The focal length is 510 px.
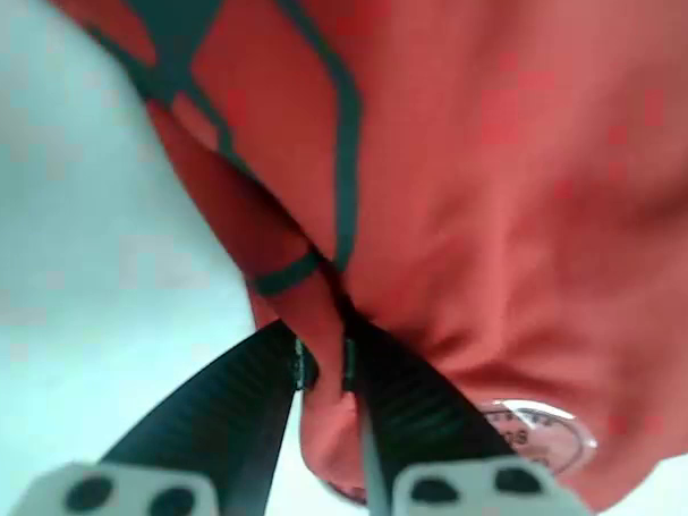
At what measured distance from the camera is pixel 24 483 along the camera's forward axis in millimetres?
156

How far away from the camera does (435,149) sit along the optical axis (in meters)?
0.109

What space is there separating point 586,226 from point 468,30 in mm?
55

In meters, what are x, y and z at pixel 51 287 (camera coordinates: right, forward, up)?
(-0.073, 0.127, -0.007)

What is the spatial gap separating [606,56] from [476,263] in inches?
2.00

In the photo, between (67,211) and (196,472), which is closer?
(196,472)

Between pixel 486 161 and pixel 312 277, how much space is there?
0.047 meters

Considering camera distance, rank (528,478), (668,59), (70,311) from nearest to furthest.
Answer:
(528,478) → (668,59) → (70,311)

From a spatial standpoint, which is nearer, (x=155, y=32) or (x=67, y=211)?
(x=155, y=32)

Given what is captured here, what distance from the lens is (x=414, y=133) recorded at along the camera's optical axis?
0.106 m

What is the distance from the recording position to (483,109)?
4.19 inches

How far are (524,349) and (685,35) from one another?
0.079 metres

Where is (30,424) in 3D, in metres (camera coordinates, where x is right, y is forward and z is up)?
(-0.090, 0.146, -0.048)

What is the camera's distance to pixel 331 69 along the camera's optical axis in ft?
0.326

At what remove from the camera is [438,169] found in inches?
4.38

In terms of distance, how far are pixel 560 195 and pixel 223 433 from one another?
0.088 meters

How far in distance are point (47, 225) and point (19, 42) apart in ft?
0.132

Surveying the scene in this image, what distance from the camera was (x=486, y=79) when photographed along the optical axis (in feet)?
0.340

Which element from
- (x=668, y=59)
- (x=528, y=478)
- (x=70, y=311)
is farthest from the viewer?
(x=70, y=311)

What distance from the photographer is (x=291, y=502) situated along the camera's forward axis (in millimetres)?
164

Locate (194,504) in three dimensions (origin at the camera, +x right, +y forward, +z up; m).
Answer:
(-0.021, 0.073, -0.035)

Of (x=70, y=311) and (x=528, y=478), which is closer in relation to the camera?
(x=528, y=478)

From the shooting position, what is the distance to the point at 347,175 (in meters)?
0.109
